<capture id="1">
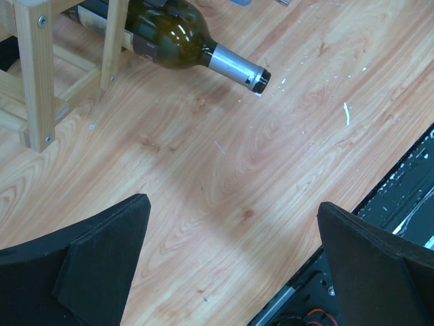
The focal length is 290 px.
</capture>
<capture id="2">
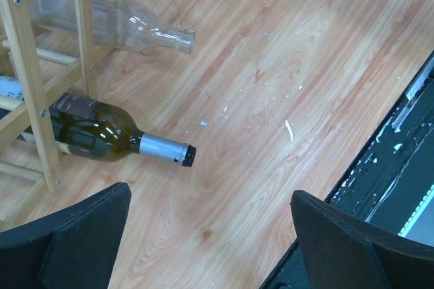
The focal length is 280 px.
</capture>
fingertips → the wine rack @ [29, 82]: 21 cm
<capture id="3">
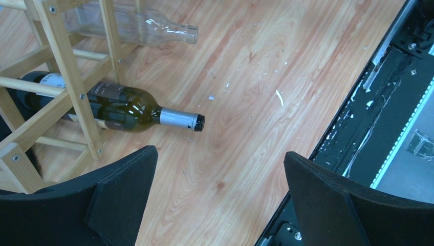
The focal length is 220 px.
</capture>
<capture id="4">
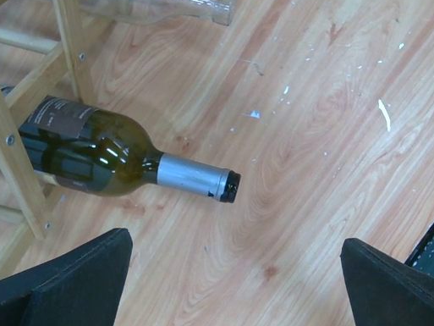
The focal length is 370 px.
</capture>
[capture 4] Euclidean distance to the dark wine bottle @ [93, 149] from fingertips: 19 cm
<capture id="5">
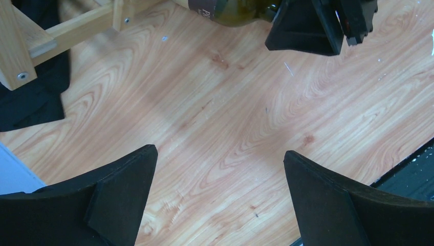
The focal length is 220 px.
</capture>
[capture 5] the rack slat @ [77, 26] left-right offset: 12 cm to the left
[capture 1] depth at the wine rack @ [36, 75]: 19 cm
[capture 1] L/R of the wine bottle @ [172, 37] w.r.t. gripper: left
